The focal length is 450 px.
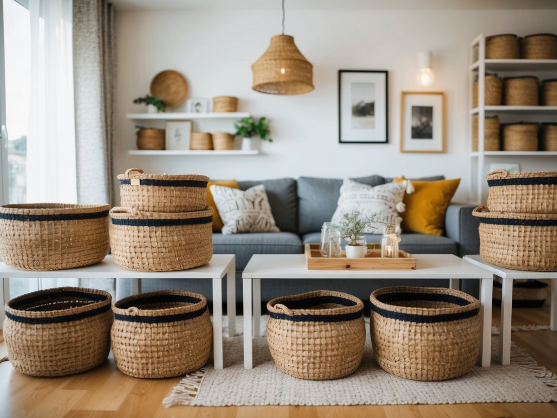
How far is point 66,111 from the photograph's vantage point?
2.93m

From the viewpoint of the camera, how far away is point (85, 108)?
3165mm

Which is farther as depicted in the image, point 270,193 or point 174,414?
point 270,193

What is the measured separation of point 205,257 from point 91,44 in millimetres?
2106

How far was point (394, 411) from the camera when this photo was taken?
1522 mm

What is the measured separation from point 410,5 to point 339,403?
3152 mm

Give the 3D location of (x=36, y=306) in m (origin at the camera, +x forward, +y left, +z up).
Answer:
(2.00, 1.07, -0.43)

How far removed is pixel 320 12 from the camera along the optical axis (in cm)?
366

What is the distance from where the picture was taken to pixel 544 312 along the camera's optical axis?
8.93 ft

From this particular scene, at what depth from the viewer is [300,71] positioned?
2.92m

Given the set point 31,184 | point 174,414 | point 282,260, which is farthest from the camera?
point 31,184

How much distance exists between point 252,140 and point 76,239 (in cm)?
208

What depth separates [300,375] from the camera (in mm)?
1736

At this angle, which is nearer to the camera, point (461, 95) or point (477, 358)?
point (477, 358)

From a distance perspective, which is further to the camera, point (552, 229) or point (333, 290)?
point (333, 290)

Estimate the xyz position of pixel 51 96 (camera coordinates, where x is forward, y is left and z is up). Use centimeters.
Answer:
(276, 138, 69)

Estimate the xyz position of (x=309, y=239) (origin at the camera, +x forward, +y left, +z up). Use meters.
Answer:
(2.91, -0.20, -0.20)

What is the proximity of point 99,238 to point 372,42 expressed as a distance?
2.77 m

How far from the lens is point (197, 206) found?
6.32 feet

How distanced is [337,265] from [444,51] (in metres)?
2.60

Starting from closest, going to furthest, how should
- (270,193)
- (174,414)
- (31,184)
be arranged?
(174,414) → (31,184) → (270,193)

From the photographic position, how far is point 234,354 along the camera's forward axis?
204cm

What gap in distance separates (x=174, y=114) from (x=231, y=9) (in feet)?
3.22
